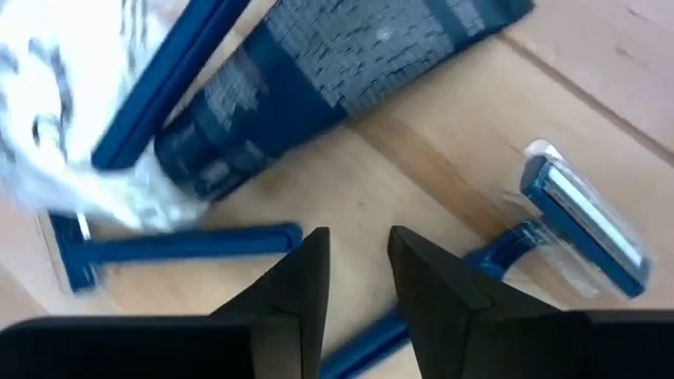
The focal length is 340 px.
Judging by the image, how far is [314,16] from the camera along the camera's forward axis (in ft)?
0.247

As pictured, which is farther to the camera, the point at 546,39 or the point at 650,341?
the point at 546,39

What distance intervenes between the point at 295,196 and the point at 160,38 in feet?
0.229

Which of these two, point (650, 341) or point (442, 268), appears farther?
point (442, 268)

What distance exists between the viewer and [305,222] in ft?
0.374

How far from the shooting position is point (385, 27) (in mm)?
73

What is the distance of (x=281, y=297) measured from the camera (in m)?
0.064

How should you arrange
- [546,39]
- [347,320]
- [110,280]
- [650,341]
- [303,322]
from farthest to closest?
[110,280] > [347,320] > [546,39] > [303,322] > [650,341]

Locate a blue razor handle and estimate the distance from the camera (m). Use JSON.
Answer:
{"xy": [362, 339], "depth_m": 0.116}

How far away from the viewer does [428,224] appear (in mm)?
101

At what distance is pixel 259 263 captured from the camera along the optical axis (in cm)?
12.3

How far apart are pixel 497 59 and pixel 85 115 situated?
13.6 cm

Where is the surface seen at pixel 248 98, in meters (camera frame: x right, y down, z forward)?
(-0.022, -0.022, 0.085)

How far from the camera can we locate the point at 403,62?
7.5cm

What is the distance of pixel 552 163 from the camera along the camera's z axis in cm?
8.6

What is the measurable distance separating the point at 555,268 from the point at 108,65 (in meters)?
0.158

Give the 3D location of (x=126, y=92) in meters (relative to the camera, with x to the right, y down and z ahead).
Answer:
(-0.073, -0.034, 0.119)

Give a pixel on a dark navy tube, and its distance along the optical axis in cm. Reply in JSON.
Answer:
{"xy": [348, 78], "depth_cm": 7.7}

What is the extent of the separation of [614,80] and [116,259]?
0.172 metres
